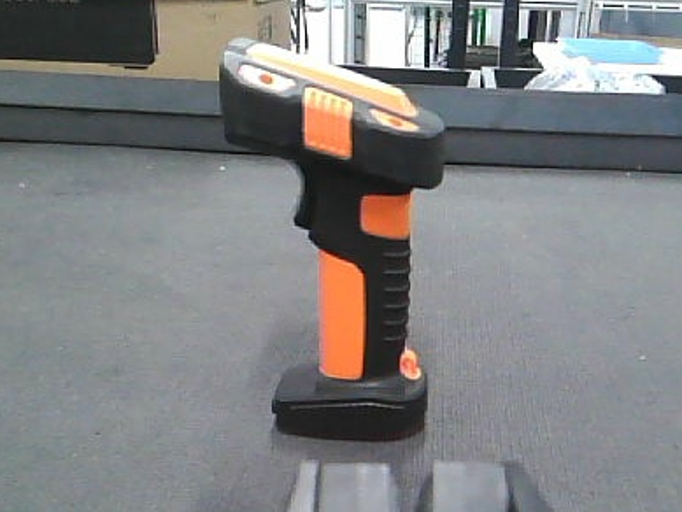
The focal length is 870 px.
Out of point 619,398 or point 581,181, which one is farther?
point 581,181

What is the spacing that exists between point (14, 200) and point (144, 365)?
14.53 inches

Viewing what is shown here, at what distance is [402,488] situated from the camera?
389 millimetres

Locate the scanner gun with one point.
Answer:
(348,251)

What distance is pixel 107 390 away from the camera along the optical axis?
1.571ft

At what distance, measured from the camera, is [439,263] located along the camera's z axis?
662 millimetres

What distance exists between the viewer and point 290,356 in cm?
51.4

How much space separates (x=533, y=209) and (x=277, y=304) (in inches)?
12.38

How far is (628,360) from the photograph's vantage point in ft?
1.666

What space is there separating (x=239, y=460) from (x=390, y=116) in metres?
0.175

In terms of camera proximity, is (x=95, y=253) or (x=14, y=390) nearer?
(x=14, y=390)

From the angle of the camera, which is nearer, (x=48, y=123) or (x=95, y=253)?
(x=95, y=253)

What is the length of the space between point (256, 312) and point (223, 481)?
19.1 cm

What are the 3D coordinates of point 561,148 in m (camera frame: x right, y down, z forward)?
(0.241, -0.118, 0.934)

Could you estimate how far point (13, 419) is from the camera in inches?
17.71

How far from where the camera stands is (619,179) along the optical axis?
900 mm

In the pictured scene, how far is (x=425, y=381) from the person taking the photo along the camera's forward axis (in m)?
0.436

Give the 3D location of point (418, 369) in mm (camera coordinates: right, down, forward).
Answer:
(40, 58, 440)
